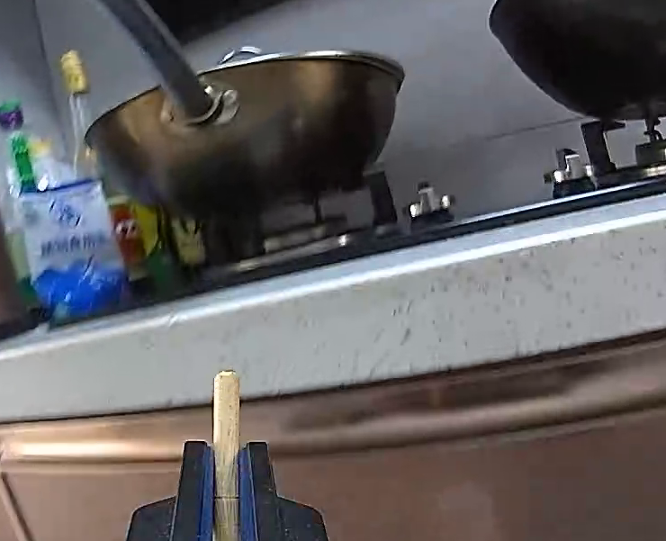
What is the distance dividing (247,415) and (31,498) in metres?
0.20

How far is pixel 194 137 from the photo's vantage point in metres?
0.44

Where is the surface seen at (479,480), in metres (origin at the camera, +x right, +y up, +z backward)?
(0.070, -0.093, -0.236)

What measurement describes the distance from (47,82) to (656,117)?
1007 mm

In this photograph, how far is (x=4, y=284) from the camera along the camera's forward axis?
1.538 ft

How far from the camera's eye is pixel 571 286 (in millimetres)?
206

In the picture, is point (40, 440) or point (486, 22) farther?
point (486, 22)

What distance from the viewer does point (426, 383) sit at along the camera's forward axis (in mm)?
234

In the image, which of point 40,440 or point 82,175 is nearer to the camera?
point 40,440

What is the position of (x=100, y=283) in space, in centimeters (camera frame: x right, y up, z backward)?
(-26.4, -1.2, -59.4)

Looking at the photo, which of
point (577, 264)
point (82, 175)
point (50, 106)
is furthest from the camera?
point (50, 106)

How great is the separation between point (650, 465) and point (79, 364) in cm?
29.7

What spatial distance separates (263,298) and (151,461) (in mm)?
124

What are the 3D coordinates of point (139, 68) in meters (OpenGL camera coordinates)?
(-0.326, 0.363, -0.894)

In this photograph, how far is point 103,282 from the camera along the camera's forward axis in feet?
1.96

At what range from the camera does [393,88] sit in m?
0.51

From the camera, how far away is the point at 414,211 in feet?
1.23

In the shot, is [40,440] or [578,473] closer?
[578,473]

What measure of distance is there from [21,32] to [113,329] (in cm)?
91.5

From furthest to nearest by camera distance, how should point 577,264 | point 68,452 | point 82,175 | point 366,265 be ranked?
point 82,175, point 68,452, point 366,265, point 577,264

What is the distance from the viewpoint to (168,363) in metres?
0.26

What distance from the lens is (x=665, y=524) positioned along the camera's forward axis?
213mm

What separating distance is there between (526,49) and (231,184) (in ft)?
0.97
